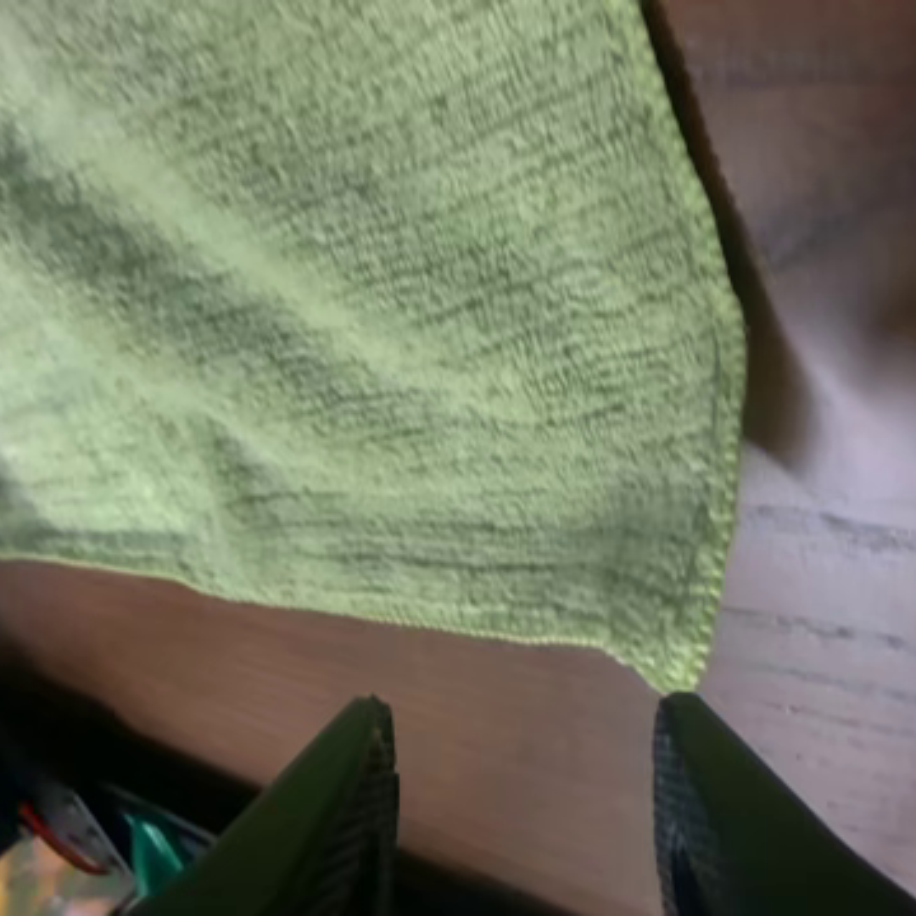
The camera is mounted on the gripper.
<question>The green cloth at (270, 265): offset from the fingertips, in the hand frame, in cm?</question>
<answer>Left by 4.5cm; up by 4.0cm; forward by 8.0cm</answer>
